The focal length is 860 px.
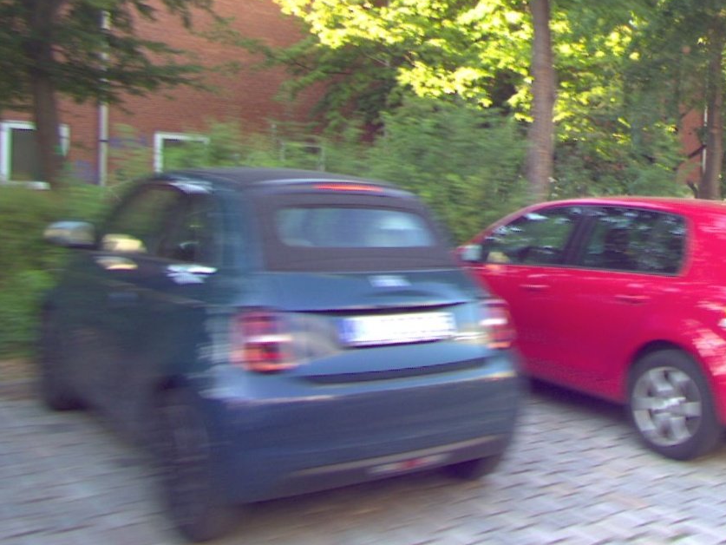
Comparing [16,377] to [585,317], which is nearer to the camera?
[585,317]

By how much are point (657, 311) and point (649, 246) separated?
16.5 inches

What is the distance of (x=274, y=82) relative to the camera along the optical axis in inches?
1029

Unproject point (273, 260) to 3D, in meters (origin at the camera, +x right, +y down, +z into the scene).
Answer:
(-0.36, -0.05, 3.72)

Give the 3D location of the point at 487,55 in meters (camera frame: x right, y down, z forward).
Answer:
(3.22, -5.40, 21.75)

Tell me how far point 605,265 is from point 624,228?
0.87ft

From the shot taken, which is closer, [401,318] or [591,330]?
[401,318]

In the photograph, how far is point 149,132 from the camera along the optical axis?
24.4m

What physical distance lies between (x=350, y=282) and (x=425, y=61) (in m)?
19.3

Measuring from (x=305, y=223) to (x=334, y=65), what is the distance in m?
20.1

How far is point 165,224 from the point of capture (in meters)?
4.39

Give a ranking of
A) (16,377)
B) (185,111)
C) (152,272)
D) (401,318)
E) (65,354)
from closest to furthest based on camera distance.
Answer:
1. (401,318)
2. (152,272)
3. (65,354)
4. (16,377)
5. (185,111)

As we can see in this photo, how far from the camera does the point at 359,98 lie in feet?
90.8

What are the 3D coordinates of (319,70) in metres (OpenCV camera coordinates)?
(-1.08, -5.03, 22.38)

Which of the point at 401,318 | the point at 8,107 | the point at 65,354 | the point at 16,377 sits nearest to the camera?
the point at 401,318

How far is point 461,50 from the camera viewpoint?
71.9 feet

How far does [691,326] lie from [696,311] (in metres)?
0.09

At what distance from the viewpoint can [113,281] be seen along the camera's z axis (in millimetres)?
4649

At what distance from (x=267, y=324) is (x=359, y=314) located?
377 mm

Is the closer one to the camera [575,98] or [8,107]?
[8,107]

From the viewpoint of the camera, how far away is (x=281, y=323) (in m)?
3.56

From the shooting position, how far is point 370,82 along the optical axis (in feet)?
91.4

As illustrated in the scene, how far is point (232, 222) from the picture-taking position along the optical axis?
3.82 m
